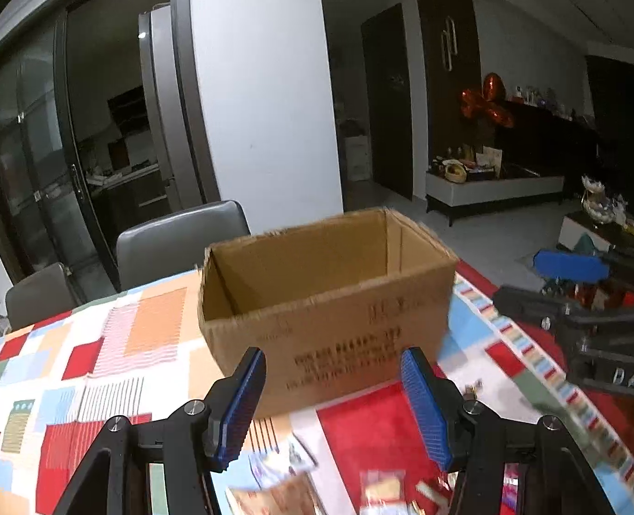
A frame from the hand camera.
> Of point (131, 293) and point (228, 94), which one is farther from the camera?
Point (228, 94)
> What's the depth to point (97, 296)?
141.2 centimeters
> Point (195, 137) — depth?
112.8 centimeters
